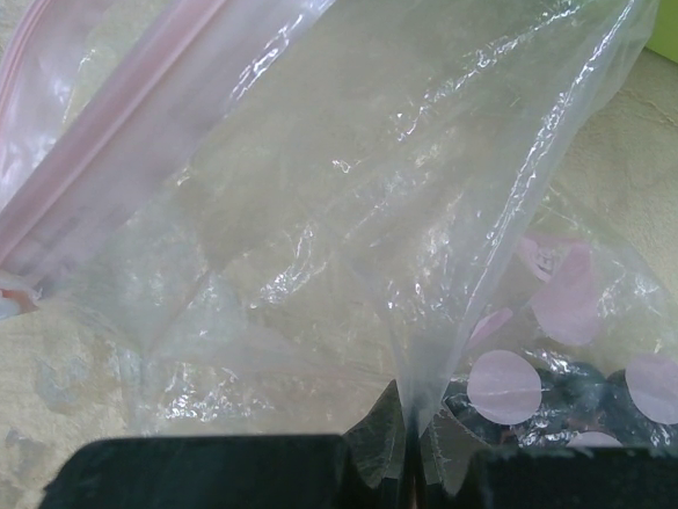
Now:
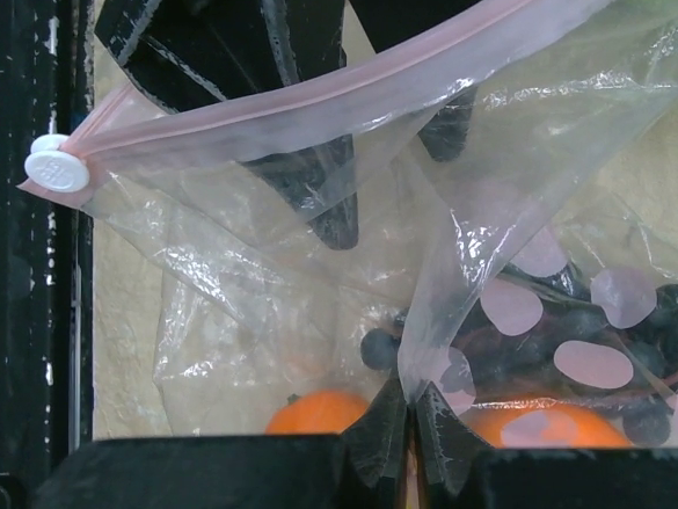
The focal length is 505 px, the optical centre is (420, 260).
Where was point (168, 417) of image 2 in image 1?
out of view
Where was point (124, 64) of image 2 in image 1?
moved
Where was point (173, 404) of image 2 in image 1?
[3, 480]
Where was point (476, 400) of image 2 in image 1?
hidden
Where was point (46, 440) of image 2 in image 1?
out of view
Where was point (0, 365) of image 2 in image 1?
out of view
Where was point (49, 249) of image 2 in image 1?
out of view
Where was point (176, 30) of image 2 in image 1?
moved
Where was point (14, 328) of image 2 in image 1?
out of view
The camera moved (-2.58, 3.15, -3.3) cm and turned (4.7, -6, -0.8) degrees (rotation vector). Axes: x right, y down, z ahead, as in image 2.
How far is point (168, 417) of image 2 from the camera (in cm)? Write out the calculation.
Same point in image 1: out of view, so can't triangulate
Estimated depth: about 23.1 cm
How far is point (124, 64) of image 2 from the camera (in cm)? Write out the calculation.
Same point in image 1: it moved, so can't triangulate
Estimated depth: about 12.3 cm
